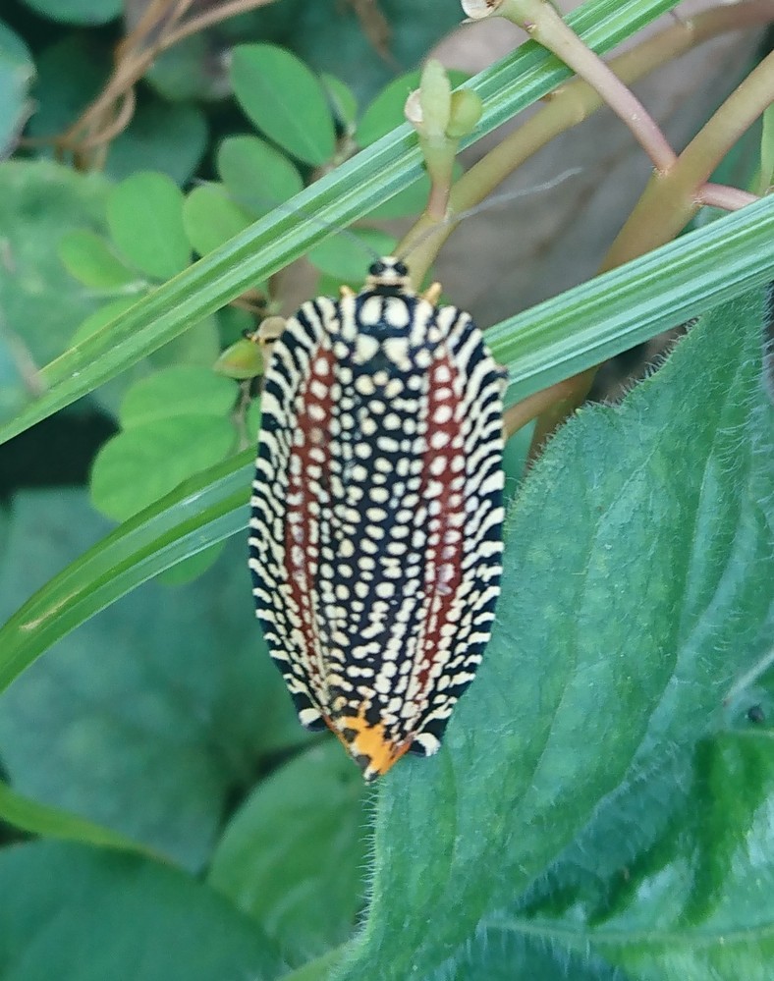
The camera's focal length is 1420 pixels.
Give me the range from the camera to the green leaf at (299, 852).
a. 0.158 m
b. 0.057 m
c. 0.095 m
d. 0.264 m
c
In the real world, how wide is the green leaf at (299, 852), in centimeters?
1.0 cm
